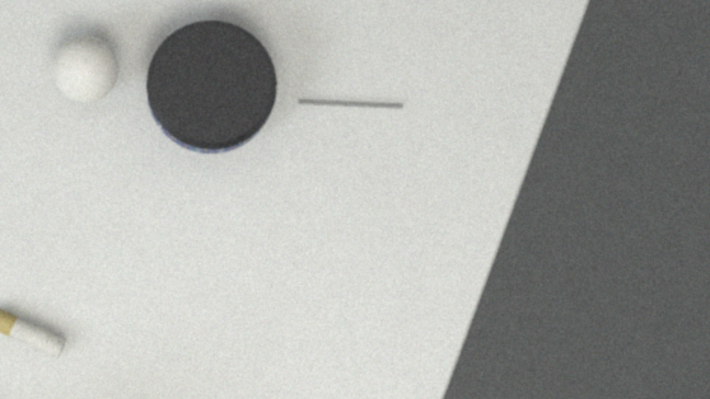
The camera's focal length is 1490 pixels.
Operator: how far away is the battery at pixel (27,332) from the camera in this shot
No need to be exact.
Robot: Approx. 38 inches
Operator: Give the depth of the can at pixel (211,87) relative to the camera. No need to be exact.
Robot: Approx. 38 inches
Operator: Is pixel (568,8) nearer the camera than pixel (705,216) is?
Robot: Yes
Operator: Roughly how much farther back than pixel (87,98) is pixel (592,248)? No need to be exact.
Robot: Approx. 36 inches
